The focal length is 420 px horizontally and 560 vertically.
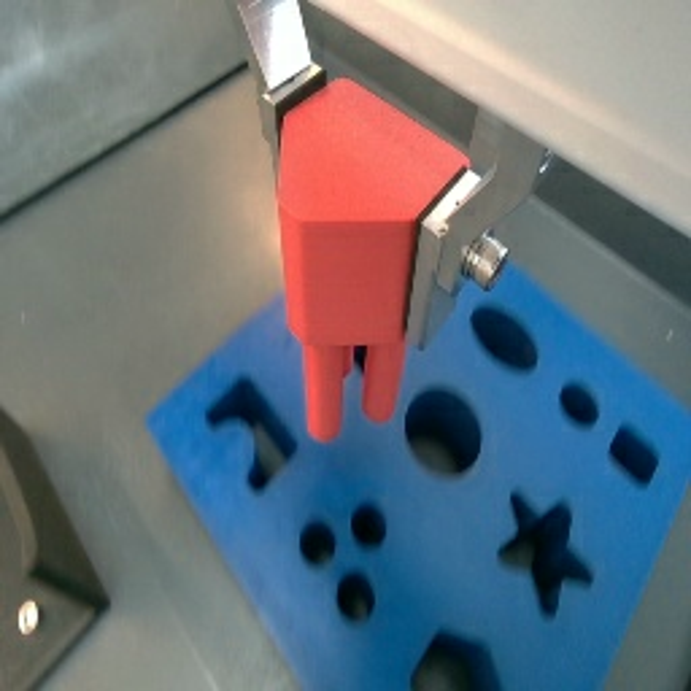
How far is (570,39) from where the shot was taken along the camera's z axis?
0.062 meters

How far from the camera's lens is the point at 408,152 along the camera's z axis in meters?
0.120

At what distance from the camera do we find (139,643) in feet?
0.765

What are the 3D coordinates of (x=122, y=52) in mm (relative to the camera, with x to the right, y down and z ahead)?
(-214, -219, 415)

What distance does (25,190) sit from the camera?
381 millimetres

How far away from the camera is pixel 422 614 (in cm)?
19.6

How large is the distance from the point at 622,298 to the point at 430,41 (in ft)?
1.127

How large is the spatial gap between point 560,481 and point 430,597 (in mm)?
86

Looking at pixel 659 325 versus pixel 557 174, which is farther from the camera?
pixel 557 174

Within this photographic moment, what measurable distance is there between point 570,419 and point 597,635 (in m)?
0.101

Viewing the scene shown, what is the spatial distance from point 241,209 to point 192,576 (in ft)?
0.781

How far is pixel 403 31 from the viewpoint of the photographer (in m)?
0.081

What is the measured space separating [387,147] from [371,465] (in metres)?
0.140

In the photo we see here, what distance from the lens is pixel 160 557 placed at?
0.253m

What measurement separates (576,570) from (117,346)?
32.0 centimetres

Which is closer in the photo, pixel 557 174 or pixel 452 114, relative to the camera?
pixel 557 174

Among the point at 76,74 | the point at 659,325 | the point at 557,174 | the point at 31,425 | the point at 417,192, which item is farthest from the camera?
the point at 76,74

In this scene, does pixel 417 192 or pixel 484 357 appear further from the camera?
pixel 484 357

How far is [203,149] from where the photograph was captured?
421 millimetres

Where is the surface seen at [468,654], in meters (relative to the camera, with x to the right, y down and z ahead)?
(0.064, 0.114, 0.205)

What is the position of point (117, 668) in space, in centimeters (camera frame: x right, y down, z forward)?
(-12.0, 13.3, 22.8)

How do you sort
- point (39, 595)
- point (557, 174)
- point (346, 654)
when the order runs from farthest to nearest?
1. point (557, 174)
2. point (39, 595)
3. point (346, 654)

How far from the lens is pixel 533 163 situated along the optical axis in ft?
0.295
